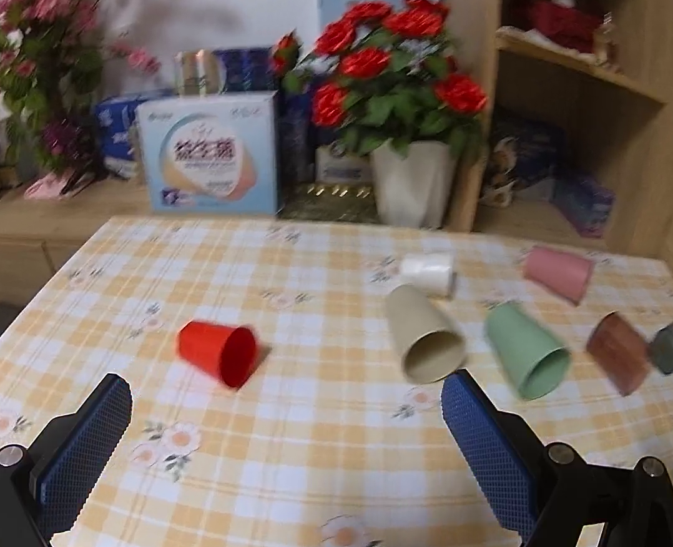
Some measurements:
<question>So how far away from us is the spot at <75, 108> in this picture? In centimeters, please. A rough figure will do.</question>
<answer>82 centimeters</answer>
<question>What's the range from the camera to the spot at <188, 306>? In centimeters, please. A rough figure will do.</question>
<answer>47 centimeters</answer>
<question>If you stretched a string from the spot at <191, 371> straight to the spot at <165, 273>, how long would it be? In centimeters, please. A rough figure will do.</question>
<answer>20 centimeters</answer>
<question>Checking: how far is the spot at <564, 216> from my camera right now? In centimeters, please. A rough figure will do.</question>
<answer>85 centimeters</answer>
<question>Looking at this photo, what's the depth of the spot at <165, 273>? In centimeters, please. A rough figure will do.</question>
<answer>52 centimeters</answer>
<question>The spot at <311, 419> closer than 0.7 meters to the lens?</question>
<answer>Yes</answer>
